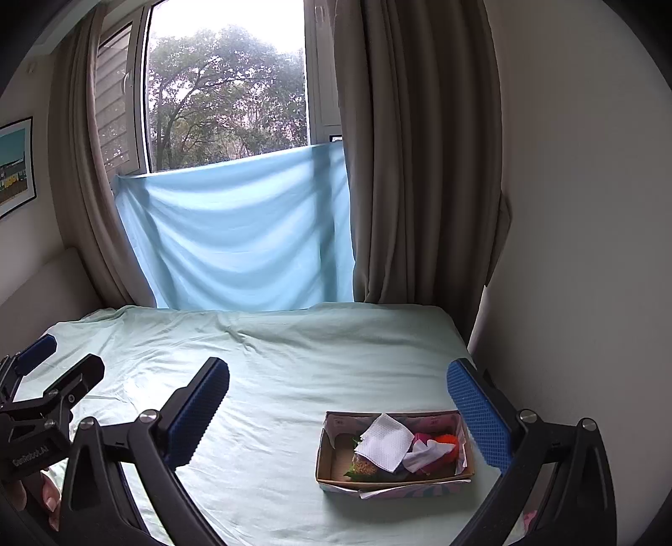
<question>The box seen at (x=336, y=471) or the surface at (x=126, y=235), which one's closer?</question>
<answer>box seen at (x=336, y=471)</answer>
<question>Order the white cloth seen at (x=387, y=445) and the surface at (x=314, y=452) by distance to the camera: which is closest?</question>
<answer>white cloth seen at (x=387, y=445)</answer>
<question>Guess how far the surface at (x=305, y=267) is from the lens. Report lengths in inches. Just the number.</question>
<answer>46.4</answer>
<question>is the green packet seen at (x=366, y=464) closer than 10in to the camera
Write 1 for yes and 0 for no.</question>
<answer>0</answer>
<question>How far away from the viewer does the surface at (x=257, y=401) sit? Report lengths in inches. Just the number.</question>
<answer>26.2</answer>
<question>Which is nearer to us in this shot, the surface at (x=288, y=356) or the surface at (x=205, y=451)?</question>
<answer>surface at (x=205, y=451)</answer>
